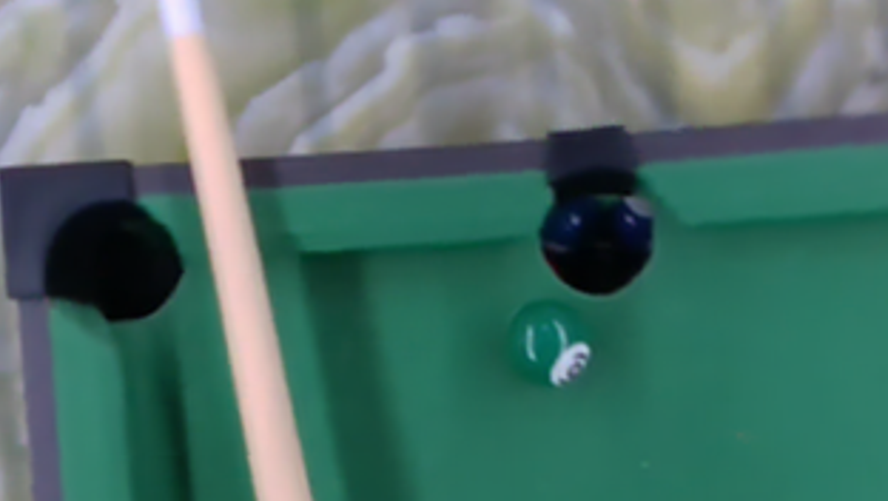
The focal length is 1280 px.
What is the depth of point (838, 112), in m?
0.445
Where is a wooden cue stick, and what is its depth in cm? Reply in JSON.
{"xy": [257, 365], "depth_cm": 36.9}
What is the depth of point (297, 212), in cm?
37.8
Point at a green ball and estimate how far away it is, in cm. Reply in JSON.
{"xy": [547, 340], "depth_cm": 37.4}
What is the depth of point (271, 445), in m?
0.369
